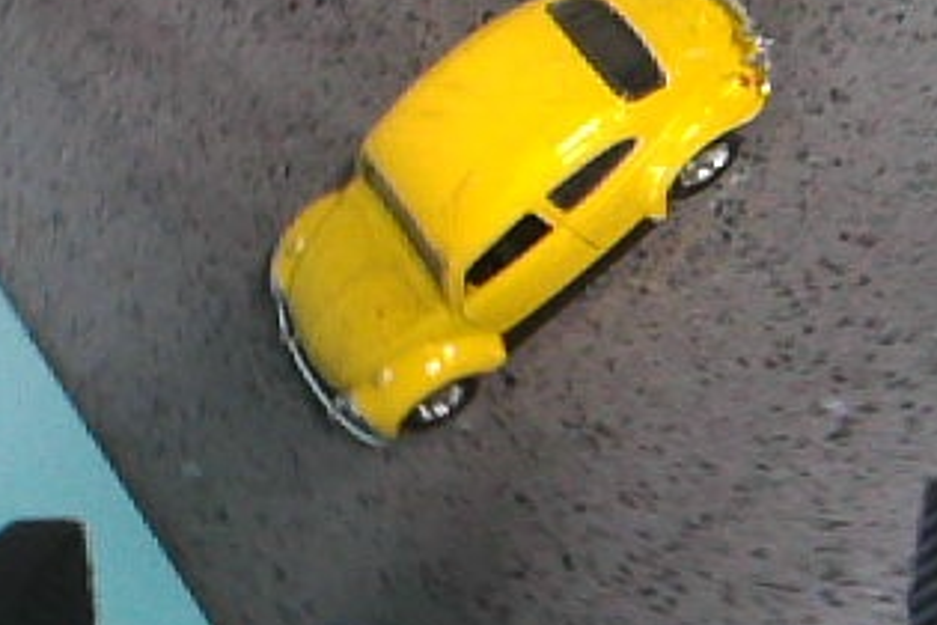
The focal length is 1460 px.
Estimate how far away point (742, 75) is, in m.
0.270
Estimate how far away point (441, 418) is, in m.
0.289
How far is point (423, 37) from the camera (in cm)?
31.6
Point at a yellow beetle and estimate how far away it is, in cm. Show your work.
Location: (593, 105)
Opposite edges: (420, 81), (588, 267)
Span in the image = sqrt((588 - 420)^2 + (267 - 81)^2) = 251 px
True span: about 4.7 cm
Depth = focal length * true span / span in the image = 1460 * 4.7 / 251 = 27.3 cm
